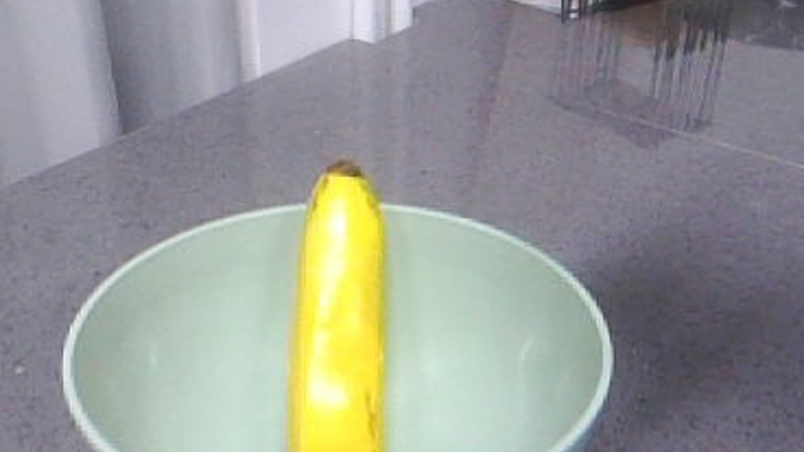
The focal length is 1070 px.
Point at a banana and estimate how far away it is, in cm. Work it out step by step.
Position in the image: (337, 354)
Endpoints: (292, 336), (382, 336)
Span in the image = 382 − 292 = 90 px
Real span ≈ 3.7 cm
Distance = focal length × real span ÷ span in the image = 1070 × 3.7 ÷ 90 = 44.0 cm
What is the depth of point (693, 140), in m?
0.759
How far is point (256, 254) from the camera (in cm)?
47.3
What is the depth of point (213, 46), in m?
0.771
